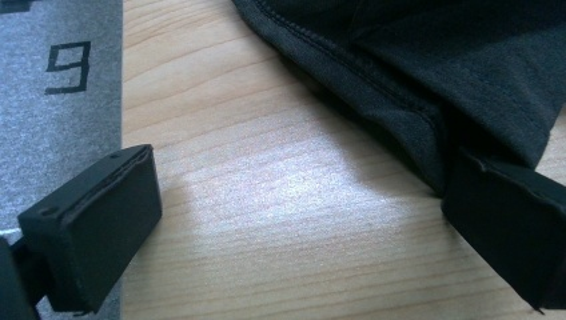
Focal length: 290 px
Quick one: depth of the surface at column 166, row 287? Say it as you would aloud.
nine centimetres
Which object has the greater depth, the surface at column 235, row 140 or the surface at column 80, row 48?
the surface at column 80, row 48
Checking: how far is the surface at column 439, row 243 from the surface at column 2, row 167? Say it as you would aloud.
one hundred fifteen centimetres
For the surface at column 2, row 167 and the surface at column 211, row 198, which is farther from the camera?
the surface at column 2, row 167
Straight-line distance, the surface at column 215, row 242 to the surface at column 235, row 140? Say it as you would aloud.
four centimetres
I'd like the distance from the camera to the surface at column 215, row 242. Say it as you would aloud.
ten centimetres
